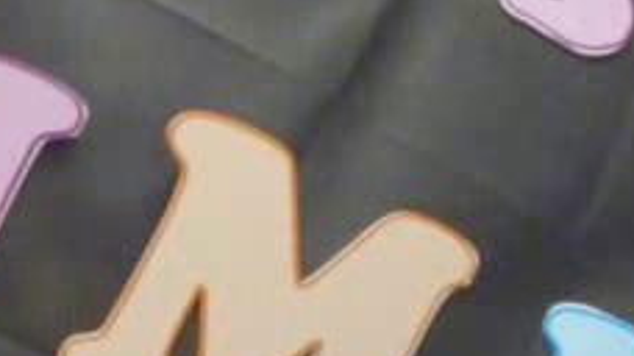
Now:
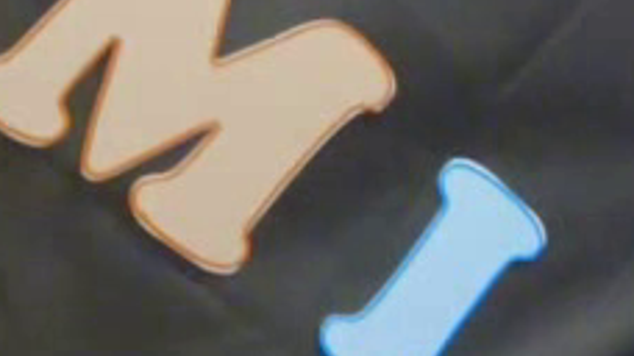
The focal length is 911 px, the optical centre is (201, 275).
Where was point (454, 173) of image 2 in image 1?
[559, 320]
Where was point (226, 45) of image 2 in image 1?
[306, 266]
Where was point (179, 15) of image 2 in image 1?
[253, 249]
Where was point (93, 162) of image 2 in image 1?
out of view
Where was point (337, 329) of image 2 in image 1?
out of view
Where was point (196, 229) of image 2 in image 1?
out of view
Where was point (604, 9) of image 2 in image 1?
out of view
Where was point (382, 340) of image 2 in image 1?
out of view
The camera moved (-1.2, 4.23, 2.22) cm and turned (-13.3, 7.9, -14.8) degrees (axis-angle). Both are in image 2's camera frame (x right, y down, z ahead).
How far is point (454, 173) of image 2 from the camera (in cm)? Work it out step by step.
Match in image 1: (559, 320)
Lens distortion: too large to triangulate
Depth ≈ 98.8 cm
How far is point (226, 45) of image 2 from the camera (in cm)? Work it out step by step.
Match in image 1: (306, 266)
Lens distortion: too large to triangulate
Depth ≈ 86.3 cm
